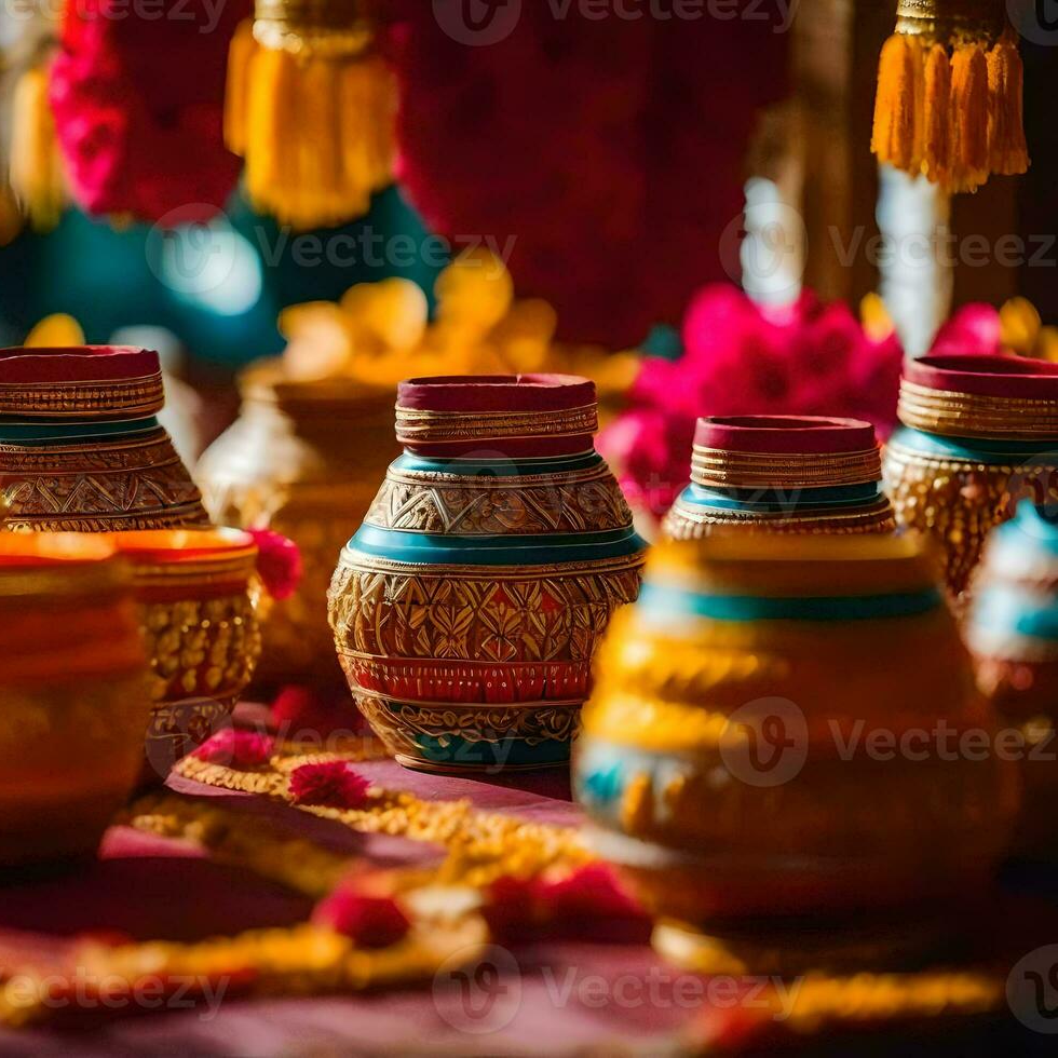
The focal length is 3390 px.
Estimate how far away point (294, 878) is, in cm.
108.6
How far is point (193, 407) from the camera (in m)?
2.121
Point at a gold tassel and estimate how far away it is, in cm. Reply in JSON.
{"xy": [37, 151], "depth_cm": 187.0}
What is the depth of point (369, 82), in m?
1.515
